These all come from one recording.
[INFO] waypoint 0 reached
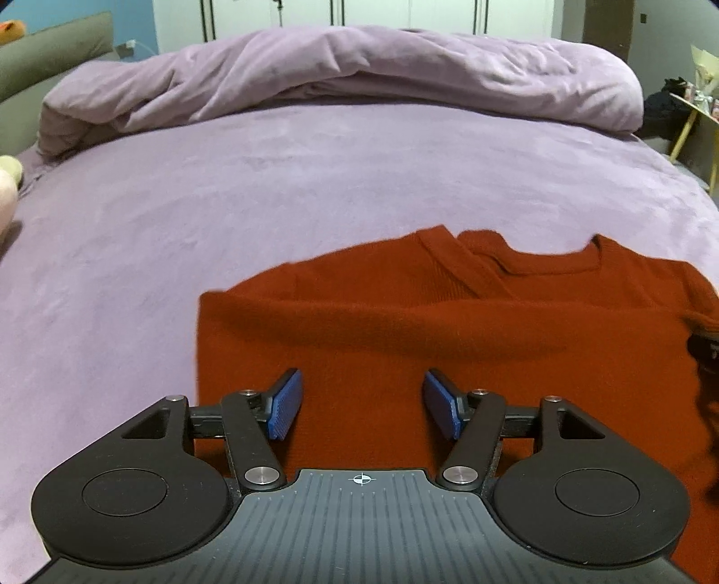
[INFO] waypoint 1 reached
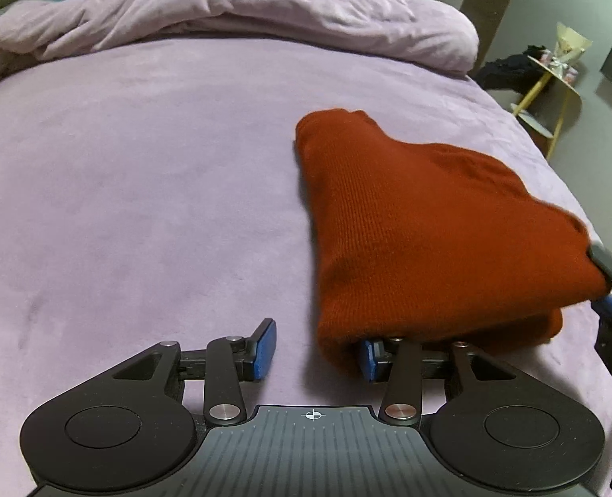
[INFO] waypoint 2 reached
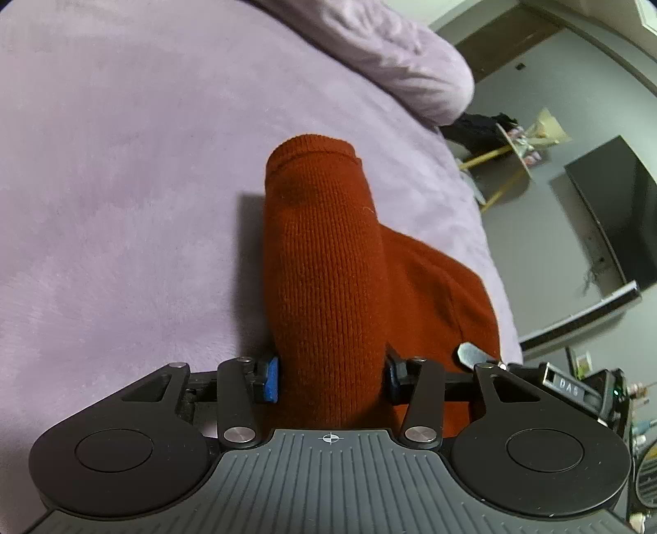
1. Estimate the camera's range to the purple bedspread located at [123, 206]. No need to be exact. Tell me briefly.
5 in from the camera.
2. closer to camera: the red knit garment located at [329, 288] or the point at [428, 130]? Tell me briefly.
The closer one is the red knit garment located at [329, 288].
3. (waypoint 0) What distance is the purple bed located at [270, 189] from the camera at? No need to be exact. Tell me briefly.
Estimated at 12 in.
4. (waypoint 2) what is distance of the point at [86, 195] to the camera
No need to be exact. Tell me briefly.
About 5 in.
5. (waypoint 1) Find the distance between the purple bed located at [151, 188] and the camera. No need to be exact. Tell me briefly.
I'd say 9 in.
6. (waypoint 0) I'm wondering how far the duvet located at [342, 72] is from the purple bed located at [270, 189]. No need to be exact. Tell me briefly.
Around 15 in, point to point.
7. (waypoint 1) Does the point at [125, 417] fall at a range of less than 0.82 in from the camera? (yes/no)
No.
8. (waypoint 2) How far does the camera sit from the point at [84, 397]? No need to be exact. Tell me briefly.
Depth: 3 in.
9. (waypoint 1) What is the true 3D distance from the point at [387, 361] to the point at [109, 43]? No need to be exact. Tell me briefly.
Around 34 in.
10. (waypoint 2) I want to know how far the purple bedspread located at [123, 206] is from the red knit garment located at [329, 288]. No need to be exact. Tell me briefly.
5 in
